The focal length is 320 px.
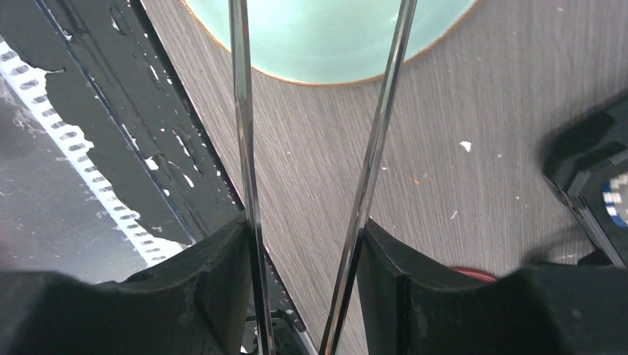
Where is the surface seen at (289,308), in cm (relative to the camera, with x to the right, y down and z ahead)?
(-2.2, 14.2, 35.7)

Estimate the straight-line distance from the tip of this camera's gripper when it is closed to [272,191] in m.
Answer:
0.13

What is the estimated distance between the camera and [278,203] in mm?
285

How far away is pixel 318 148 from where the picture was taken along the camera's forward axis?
0.25 m

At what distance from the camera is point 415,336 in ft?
0.21

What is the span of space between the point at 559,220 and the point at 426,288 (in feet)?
0.92

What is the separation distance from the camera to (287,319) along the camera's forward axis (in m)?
0.37

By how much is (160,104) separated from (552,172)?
0.29m

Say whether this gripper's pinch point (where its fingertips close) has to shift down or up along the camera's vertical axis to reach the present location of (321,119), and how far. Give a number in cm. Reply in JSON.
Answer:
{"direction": "up", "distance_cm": 6.5}

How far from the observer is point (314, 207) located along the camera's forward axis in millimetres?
284

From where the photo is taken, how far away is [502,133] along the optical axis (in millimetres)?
234

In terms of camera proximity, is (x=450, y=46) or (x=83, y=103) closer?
(x=450, y=46)

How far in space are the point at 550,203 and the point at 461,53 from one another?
15.0cm

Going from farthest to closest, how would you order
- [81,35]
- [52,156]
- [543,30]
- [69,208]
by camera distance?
[69,208] → [52,156] → [81,35] → [543,30]

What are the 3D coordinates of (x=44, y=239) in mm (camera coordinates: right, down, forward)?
(-277, 61, 331)

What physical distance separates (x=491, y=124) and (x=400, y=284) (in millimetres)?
204

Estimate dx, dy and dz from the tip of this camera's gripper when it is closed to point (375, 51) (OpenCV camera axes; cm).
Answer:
(4.3, -9.9, 4.9)

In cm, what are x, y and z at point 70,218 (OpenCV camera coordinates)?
(-23.6, 3.7, 31.3)

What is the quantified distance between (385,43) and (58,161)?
11.37 inches

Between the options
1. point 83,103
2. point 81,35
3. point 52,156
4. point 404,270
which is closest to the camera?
point 404,270

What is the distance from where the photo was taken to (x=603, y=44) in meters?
0.20

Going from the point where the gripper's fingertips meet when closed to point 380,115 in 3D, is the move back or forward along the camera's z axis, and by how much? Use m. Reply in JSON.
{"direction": "forward", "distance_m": 0.086}

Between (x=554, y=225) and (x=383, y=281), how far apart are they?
262mm

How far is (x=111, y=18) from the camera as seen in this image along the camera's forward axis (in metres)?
0.22

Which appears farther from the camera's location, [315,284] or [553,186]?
[315,284]

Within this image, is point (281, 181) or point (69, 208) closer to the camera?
point (281, 181)

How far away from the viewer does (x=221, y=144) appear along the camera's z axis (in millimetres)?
260
